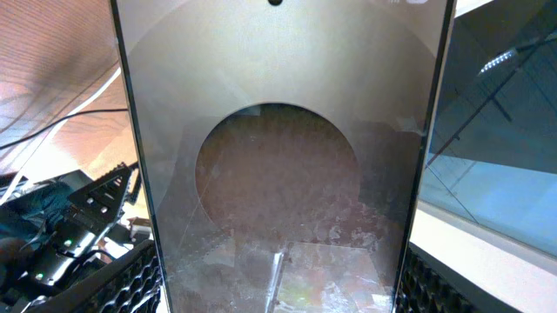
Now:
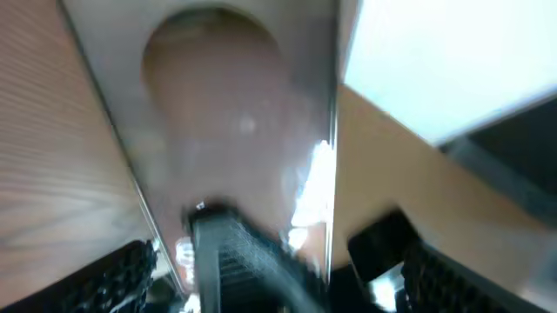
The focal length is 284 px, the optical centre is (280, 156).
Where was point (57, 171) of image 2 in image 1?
out of view
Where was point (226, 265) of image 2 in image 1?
moved
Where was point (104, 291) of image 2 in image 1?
on the gripper
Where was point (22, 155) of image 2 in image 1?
out of view
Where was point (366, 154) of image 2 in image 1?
hidden
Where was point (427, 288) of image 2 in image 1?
on the gripper
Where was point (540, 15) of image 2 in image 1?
out of view
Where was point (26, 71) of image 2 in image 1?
out of view
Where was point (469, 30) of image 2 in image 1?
out of view
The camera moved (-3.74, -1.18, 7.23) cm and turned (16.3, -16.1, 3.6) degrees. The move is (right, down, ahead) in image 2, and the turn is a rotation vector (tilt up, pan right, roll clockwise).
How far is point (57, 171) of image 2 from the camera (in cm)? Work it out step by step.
Same point in image 1: out of view, so can't triangulate
Depth ≈ 23.8 cm
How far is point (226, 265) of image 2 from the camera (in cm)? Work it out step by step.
Same point in image 1: it moved, so can't triangulate
Depth ≈ 12.2 cm
